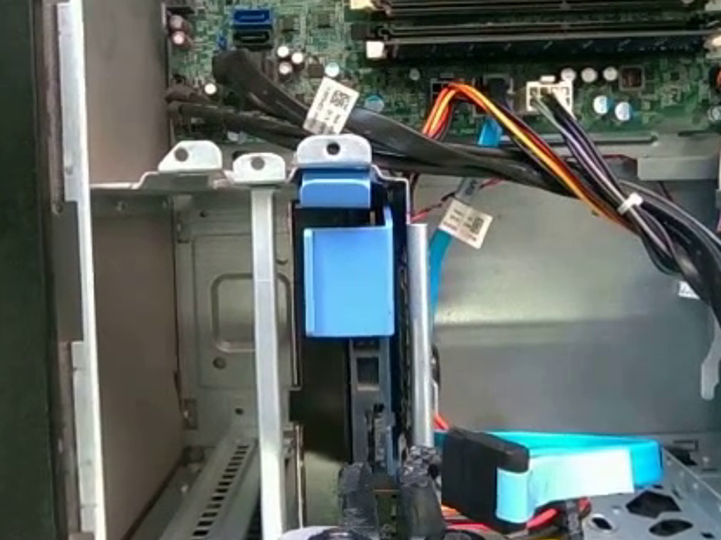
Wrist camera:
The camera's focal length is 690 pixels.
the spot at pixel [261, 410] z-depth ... 17.1 cm
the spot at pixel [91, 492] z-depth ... 15.9 cm
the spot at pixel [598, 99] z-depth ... 29.2 cm
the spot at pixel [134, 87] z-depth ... 24.3 cm
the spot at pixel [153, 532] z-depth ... 23.7 cm
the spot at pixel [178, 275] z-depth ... 31.8 cm
